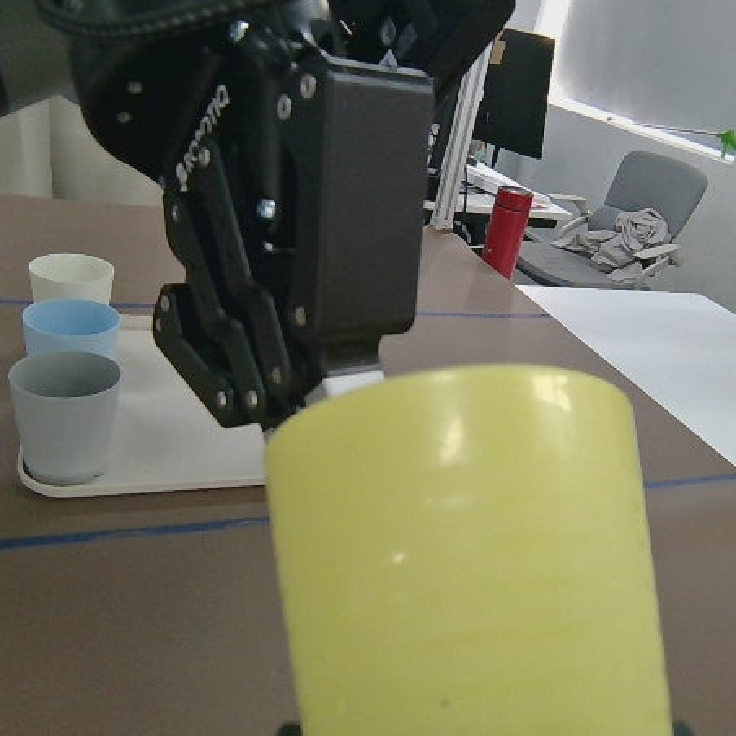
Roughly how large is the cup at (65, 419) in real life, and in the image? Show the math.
Real size ≈ 10.1 cm
Opposite edges: (65, 352), (65, 484)
Size in the image = 484 − 352 = 132 px
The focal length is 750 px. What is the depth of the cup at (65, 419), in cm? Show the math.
Depth = focal length × real size / size in the image = 750 × 10.1 / 132 = 57.4 cm
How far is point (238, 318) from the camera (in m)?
0.24
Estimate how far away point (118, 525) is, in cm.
54.7
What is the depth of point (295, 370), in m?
0.22
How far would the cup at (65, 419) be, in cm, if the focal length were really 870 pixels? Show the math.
Depth = focal length × real size / size in the image = 870 × 10.1 / 132 = 66.6 cm
